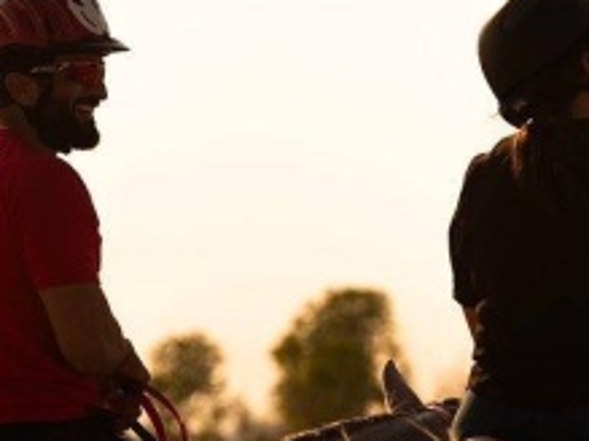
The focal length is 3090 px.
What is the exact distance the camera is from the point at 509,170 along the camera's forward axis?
25.3 feet

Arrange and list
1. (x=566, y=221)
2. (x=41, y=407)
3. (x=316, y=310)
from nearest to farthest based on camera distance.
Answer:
1. (x=566, y=221)
2. (x=41, y=407)
3. (x=316, y=310)

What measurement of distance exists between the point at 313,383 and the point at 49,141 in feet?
145

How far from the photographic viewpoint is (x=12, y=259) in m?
9.31

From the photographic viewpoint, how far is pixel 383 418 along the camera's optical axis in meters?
10.2

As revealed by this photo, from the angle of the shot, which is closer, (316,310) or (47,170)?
(47,170)

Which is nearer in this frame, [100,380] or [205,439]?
[100,380]

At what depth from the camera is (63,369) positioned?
9370mm

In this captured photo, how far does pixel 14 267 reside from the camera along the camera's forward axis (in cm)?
931

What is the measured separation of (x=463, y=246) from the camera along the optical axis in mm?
7878

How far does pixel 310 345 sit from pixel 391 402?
152 ft

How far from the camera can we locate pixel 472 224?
7811mm

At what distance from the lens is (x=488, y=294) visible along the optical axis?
774 cm

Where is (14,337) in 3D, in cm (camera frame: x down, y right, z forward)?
(35, -84, 931)

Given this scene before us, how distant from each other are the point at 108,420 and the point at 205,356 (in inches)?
1918

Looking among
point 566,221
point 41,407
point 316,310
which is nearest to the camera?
point 566,221

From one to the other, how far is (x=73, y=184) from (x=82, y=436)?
2.52 ft

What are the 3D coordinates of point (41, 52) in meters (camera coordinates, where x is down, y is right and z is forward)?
(-0.53, -0.79, 9.69)

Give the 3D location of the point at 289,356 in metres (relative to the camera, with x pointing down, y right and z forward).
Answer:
(2.54, -0.10, 57.88)

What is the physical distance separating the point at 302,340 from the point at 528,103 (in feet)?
166

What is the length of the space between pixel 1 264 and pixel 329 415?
42.7 metres

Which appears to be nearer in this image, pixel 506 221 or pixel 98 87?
pixel 506 221

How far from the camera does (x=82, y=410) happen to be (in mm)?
9408
